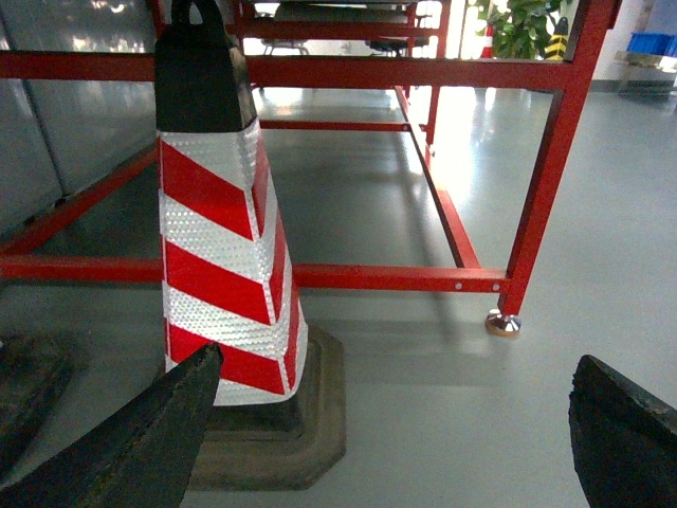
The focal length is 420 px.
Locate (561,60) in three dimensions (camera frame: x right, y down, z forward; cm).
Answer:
(33.7, -31.7, 65.9)

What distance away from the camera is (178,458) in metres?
0.082

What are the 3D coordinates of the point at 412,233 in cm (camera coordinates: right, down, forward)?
(21.0, -9.3, 135.5)

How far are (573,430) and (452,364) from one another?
0.806 m

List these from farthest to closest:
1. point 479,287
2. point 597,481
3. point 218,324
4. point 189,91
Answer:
point 479,287 > point 218,324 > point 189,91 > point 597,481

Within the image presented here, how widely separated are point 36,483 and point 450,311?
3.332ft

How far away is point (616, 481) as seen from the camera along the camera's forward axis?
0.273ft

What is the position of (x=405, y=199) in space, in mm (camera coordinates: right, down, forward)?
(224, -238, 1597)

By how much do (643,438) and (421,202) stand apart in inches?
60.58

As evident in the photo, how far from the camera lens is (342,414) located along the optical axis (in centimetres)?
73.5

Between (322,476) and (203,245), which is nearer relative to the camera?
(203,245)

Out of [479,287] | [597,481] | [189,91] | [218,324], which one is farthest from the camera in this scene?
[479,287]

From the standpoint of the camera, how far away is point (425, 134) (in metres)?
2.050

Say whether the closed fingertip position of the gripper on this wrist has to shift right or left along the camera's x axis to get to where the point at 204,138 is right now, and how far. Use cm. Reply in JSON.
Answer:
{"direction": "left", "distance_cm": 17.5}

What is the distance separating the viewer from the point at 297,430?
2.267 ft

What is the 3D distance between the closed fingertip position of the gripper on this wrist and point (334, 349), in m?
0.781

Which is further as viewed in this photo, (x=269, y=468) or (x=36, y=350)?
(x=36, y=350)

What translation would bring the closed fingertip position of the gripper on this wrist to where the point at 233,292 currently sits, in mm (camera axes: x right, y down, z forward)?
(-163, 18, 476)

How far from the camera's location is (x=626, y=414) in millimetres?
79

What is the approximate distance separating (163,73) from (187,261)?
229 millimetres

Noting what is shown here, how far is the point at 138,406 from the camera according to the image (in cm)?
7.6

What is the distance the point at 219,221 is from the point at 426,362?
0.541 m

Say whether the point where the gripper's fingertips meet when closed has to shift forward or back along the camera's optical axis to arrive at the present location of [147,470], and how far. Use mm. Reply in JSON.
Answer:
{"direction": "back", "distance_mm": 30}

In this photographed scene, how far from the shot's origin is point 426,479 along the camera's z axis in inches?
25.89

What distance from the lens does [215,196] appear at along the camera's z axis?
1.719 feet

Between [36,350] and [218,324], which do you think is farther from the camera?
[36,350]

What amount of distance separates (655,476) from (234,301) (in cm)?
55.0
